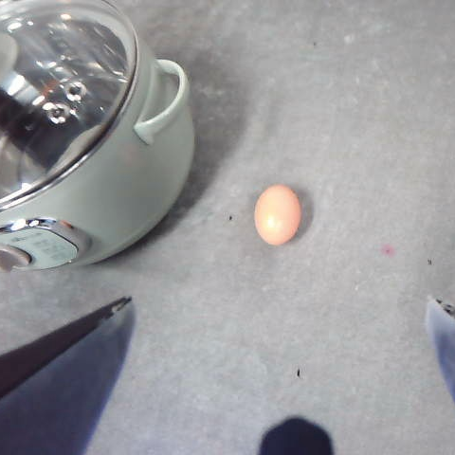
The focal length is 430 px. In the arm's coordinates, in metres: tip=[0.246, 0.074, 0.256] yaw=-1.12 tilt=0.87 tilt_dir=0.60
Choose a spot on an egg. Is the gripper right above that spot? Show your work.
Egg: pixel (278, 215)
Spot straight below the gripper: (339, 396)
Offset right in the image ~ -0.043 m
Offset up in the image ~ 0.144 m
Image right, in the arm's axes = (cos(yaw), sin(yaw)) = (cos(-1.12), sin(-1.12)) = (0.436, -0.900)
Image up, in the arm's axes = (-sin(yaw), cos(yaw)) = (0.900, 0.436)
Move = offset right * image right + offset up * image up = -0.043 * (0.436, -0.900) + 0.144 * (0.900, 0.436) = (0.111, 0.101) m
New position = tip + move = (0.246, 0.074) + (0.111, 0.101) = (0.357, 0.175) m
Length of the move = sqrt(0.111**2 + 0.101**2) = 0.150 m
Lined up (within 0.02 m)? 0.150 >= 0.02, so no
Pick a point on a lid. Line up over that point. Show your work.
Lid: pixel (59, 63)
Spot straight below the gripper: (339, 396)
Offset right in the image ~ -0.245 m
Offset up in the image ~ 0.288 m
Image right, in the arm's axes = (cos(yaw), sin(yaw)) = (cos(-1.12), sin(-1.12)) = (0.436, -0.900)
Image up, in the arm's axes = (-sin(yaw), cos(yaw)) = (0.900, 0.436)
Move = offset right * image right + offset up * image up = -0.245 * (0.436, -0.900) + 0.288 * (0.900, 0.436) = (0.152, 0.346) m
New position = tip + move = (0.246, 0.074) + (0.152, 0.346) = (0.398, 0.420) m
Length of the move = sqrt(0.152**2 + 0.346**2) = 0.378 m
Lined up to begin with (within 0.02 m)? 0.378 >= 0.02, so no
